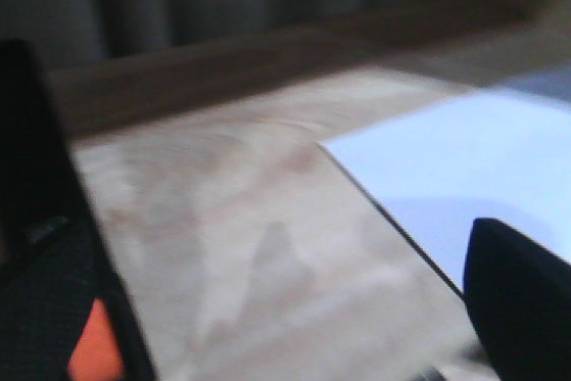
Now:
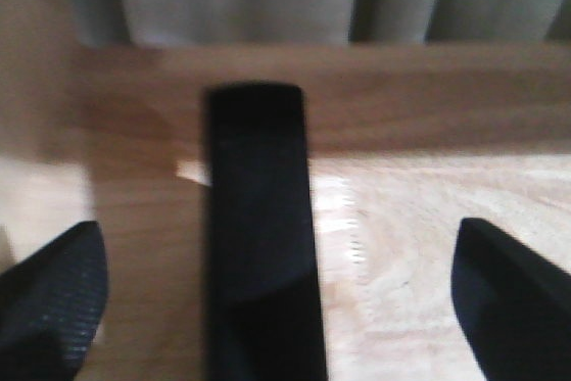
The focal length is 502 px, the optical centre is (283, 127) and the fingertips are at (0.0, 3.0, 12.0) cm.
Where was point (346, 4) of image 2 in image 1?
[92, 33]
